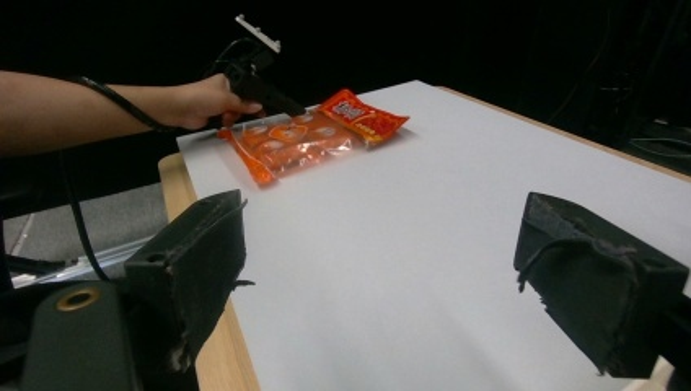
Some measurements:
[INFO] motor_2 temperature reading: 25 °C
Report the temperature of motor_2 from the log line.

The motor_2 temperature is 25 °C.

How far does the camera sit from pixel 362,77? No need to be exact.

145 cm

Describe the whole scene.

A person's arm reaches in from the left, holding a black device near some shiny orange packaging. Two dark gripper jaws are open in the foreground, and the background is mostly black.

camera to the bare sheet located at 424,245 longer than camera to the multipack located at 290,142?

no

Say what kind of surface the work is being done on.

It is a flat white surface with light wood showing along its edges.

What distance is there between pixel 362,77 and the bare sheet located at 424,245? No need to be exact.

122 cm

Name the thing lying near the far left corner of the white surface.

Orange and clear plastic food packaging

